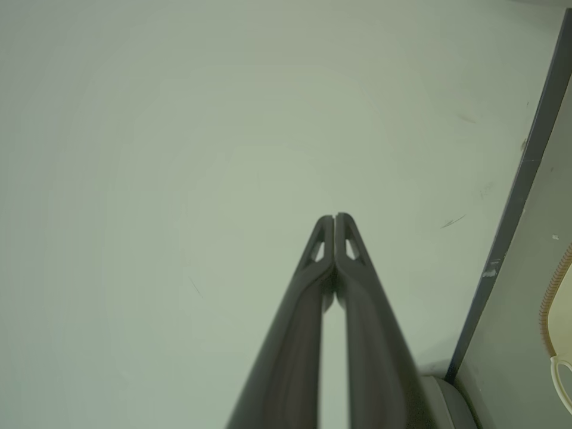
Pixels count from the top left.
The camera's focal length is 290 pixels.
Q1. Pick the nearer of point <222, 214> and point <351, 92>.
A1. point <351, 92>

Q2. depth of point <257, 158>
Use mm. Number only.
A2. 492

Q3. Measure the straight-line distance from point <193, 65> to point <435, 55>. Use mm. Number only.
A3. 373

